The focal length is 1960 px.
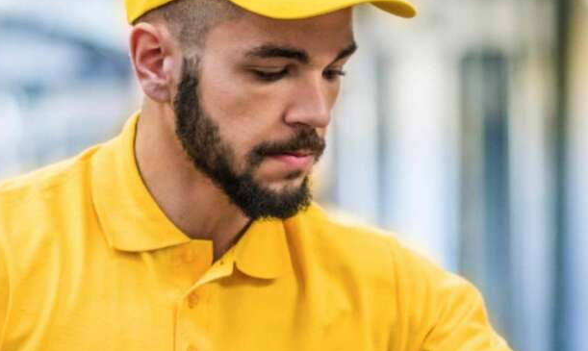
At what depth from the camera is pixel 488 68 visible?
9.09m

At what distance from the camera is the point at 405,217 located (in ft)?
35.2

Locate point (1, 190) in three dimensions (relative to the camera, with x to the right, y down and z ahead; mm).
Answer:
(-282, 15, 1890)

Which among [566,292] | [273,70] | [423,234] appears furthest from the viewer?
[423,234]

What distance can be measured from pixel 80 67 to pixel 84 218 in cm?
1478

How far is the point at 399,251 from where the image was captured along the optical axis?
2006 millimetres

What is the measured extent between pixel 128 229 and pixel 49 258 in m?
0.09

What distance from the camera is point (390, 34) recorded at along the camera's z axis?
10.7 metres

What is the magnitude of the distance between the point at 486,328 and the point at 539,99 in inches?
254

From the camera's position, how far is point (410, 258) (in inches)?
79.3

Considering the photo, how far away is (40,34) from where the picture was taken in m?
15.3

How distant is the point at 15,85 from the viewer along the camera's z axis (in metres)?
18.9

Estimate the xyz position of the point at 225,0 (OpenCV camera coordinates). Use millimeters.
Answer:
(-64, -163, 1831)

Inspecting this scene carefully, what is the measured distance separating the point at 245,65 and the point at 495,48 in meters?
7.30

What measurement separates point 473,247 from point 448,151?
82cm

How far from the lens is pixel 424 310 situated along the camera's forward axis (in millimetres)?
1986

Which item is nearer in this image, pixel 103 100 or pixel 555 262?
pixel 555 262

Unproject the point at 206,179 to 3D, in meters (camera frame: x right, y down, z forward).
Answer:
(-0.09, 0.00, 1.93)

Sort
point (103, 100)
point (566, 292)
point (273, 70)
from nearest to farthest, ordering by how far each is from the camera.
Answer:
point (273, 70) < point (566, 292) < point (103, 100)

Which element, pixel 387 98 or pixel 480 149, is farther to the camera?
pixel 387 98

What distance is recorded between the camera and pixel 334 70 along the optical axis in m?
1.87

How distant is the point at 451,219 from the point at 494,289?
0.97 metres

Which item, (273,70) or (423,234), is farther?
(423,234)
